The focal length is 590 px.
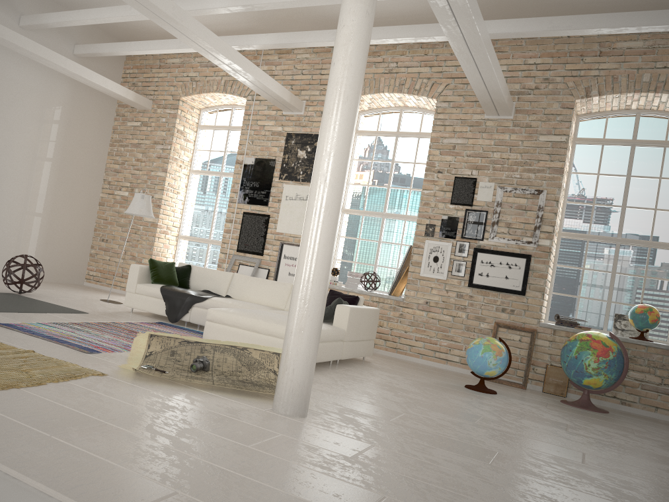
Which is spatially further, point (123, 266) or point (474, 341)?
point (123, 266)

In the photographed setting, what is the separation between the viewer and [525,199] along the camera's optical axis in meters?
8.11

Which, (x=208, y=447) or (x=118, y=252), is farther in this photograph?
(x=118, y=252)

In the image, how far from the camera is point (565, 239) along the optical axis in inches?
336

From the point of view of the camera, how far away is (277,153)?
9.60 meters

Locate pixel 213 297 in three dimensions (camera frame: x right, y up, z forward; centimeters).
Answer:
(-154, -60, 741)

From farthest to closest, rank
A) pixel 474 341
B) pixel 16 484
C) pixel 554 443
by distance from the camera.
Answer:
pixel 474 341, pixel 554 443, pixel 16 484

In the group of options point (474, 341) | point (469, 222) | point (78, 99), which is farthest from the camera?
point (78, 99)

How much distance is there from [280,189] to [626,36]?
198 inches

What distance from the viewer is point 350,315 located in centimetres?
664

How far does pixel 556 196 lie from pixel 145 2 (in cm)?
553

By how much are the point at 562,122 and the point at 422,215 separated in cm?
211

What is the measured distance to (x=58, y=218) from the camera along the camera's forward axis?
10.1 metres

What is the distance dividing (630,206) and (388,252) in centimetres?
327

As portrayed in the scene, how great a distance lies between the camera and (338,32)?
13.2 ft

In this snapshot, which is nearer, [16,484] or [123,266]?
[16,484]

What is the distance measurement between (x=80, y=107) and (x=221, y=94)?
2641mm

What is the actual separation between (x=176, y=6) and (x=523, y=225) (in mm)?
5121

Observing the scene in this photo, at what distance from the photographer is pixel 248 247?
9578 mm

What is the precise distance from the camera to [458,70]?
862 cm

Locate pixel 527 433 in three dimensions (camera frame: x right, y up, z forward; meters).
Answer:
(1.51, -1.44, 4.91)

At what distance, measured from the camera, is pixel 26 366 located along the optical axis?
374 centimetres

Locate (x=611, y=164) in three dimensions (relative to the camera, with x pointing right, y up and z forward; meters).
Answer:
(3.66, 1.16, 8.43)
